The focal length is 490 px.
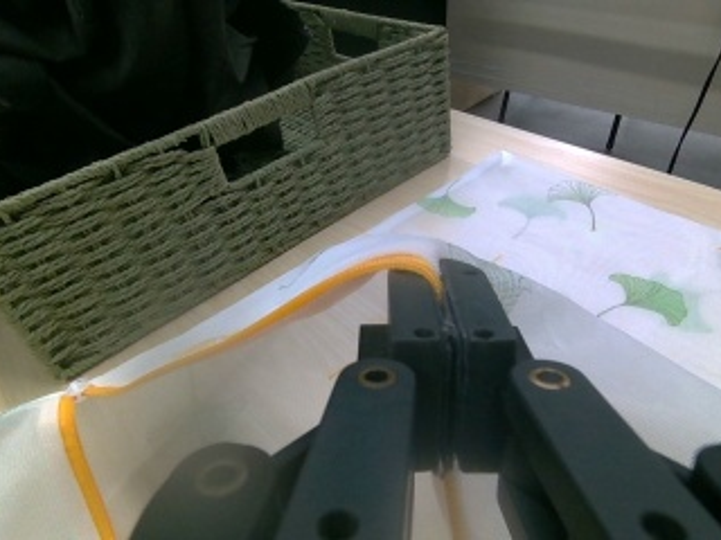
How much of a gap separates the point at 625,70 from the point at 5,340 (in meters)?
1.42

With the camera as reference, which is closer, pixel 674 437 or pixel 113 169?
pixel 674 437

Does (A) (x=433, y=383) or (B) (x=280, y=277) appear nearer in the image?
(A) (x=433, y=383)

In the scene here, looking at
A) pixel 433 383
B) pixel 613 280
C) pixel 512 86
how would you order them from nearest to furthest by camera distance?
pixel 433 383 < pixel 613 280 < pixel 512 86

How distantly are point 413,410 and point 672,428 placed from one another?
234mm

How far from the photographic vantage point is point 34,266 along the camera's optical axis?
0.28 meters

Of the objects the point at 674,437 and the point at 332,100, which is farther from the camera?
the point at 332,100

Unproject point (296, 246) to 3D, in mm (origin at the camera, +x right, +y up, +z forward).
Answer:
(-51, 19, 398)

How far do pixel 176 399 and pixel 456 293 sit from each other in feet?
0.82

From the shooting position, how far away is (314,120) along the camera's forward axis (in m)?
0.36

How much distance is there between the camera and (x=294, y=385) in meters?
0.29

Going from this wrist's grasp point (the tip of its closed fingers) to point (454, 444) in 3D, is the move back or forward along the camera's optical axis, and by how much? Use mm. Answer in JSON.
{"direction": "back", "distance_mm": 30}

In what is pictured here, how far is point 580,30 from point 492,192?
3.731ft

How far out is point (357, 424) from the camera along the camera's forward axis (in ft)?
0.20

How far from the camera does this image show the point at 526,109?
179.8 cm

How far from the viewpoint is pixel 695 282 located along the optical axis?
12.19 inches

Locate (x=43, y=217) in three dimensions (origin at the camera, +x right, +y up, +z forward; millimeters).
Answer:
(-170, 29, 273)

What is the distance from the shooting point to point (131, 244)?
0.31m

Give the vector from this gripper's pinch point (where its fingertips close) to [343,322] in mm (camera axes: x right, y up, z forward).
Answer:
(-26, -28, 211)

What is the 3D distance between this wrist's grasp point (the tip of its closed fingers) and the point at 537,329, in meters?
0.21

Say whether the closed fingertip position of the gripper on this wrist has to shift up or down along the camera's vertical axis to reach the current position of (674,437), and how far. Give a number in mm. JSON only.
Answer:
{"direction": "down", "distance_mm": 76}

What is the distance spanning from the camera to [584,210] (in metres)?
0.39

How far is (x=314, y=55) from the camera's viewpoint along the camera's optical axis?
1.842 feet

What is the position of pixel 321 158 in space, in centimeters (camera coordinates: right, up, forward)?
(-3.0, 8.5, 37.7)

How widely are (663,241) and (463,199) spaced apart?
0.16m

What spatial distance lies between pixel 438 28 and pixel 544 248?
21.1 centimetres

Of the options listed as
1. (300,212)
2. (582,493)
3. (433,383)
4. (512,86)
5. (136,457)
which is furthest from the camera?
(512,86)
